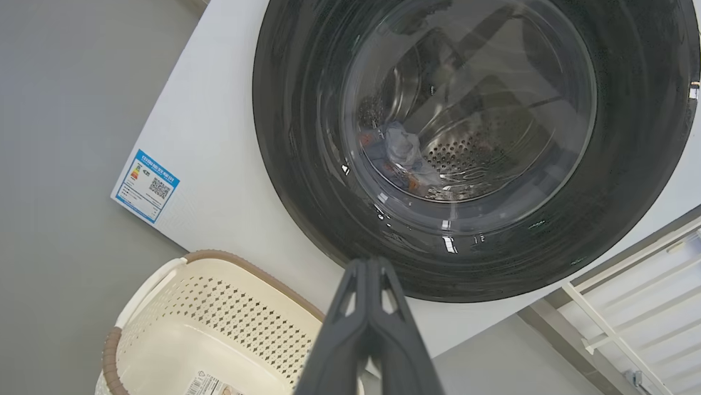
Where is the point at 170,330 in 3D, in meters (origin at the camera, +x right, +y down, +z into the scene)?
(-0.235, 0.174, 0.465)

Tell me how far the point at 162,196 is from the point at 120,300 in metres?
0.140

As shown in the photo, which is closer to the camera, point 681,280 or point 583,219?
point 583,219

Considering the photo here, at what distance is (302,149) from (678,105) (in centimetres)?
38.9

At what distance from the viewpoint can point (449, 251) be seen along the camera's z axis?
0.448 metres

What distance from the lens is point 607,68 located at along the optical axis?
324 millimetres

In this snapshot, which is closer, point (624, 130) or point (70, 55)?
point (624, 130)

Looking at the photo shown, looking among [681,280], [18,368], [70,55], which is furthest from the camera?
[681,280]

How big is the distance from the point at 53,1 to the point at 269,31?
0.635m

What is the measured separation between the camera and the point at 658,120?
0.322 m

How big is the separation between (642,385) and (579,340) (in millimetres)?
381

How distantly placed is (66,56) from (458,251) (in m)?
0.736

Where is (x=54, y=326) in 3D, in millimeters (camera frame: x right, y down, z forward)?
(-319, 139, 384)

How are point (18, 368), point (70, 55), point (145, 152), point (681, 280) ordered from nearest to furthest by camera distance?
point (18, 368) < point (145, 152) < point (70, 55) < point (681, 280)

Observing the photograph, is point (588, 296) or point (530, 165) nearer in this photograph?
point (530, 165)

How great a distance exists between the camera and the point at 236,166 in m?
0.449

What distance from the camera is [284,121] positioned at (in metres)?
0.386

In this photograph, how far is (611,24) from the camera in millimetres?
301

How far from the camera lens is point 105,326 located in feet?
1.371

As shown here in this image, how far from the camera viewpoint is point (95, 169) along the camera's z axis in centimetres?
53.8

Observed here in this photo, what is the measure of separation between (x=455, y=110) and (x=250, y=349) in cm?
43.5

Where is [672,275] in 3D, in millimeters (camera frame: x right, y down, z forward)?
(1065, 257, 1035)

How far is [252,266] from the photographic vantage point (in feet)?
1.523
